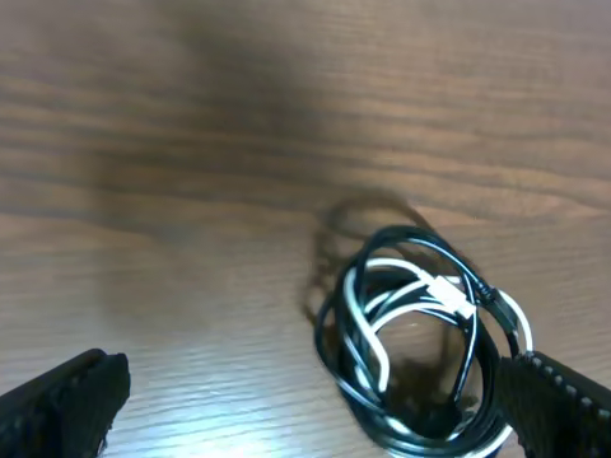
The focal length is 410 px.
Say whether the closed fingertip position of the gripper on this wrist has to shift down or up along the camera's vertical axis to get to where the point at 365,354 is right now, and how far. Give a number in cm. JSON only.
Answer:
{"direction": "down", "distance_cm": 2.1}

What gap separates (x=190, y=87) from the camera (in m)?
0.203

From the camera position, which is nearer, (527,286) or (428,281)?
(428,281)

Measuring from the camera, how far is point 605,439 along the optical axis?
66 millimetres

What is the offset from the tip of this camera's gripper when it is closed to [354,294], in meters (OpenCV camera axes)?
(0.020, -0.006, 0.083)

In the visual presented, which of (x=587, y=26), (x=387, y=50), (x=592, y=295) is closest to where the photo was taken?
(x=387, y=50)

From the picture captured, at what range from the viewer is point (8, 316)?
172 millimetres

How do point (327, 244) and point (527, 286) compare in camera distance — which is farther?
point (527, 286)

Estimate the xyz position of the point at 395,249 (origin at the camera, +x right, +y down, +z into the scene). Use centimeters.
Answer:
(4.9, 1.1, 22.5)

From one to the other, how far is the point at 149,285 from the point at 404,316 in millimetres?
130

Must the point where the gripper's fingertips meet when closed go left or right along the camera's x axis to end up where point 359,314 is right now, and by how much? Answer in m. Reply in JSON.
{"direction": "right", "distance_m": 0.022}

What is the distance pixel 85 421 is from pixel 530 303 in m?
0.243

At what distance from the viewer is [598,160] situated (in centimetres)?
27.7

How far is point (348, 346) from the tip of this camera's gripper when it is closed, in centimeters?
9.1

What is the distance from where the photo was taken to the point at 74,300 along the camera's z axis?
0.179 meters

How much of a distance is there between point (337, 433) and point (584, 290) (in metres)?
0.184

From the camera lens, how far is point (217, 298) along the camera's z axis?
19.6cm

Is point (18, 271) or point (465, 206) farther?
point (465, 206)

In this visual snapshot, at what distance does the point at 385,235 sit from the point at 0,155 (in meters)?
0.171

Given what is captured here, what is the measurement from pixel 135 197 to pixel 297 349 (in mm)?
105

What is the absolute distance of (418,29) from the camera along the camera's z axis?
9.66 inches

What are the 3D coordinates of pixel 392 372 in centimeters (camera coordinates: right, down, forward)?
(4.6, 7.6, 21.7)

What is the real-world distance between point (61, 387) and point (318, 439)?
15.3 centimetres

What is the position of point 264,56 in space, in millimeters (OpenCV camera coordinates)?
(-21, -90, 216)

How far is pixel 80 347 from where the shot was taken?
17.8 cm

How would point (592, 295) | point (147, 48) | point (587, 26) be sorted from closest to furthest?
point (147, 48), point (592, 295), point (587, 26)

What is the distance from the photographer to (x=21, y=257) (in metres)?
0.175
